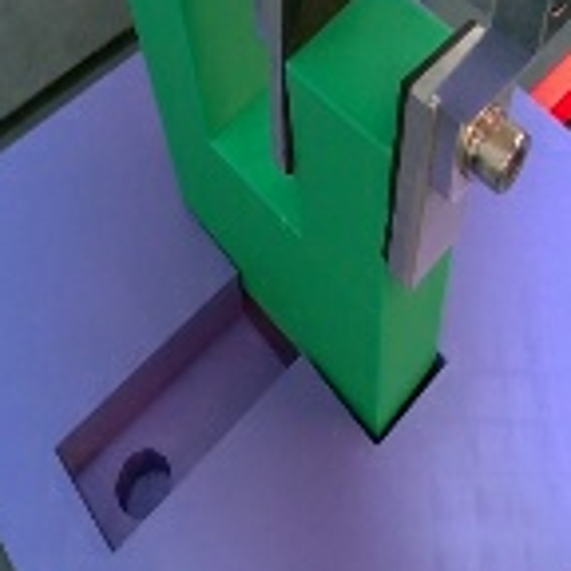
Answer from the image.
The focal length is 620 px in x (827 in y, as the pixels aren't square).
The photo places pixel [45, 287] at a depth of 22.4 centimetres.
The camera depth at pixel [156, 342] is 21.3 centimetres.
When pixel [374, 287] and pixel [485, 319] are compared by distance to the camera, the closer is pixel [374, 287].
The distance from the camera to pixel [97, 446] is 21.4 centimetres.
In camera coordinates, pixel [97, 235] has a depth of 23.3 centimetres.
